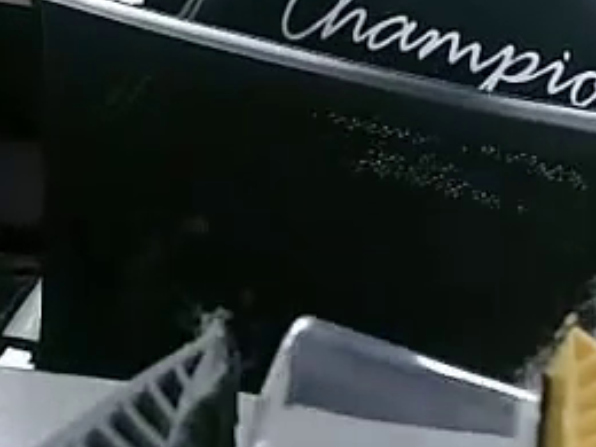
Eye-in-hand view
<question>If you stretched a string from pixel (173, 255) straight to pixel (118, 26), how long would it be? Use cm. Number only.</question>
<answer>15.9</answer>
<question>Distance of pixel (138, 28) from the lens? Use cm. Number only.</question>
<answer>61.5</answer>
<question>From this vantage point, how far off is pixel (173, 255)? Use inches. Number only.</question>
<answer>27.2</answer>
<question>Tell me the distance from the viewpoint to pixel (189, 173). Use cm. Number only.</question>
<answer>65.6</answer>
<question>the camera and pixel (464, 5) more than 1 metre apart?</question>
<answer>no</answer>
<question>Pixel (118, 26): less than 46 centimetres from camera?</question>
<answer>no</answer>
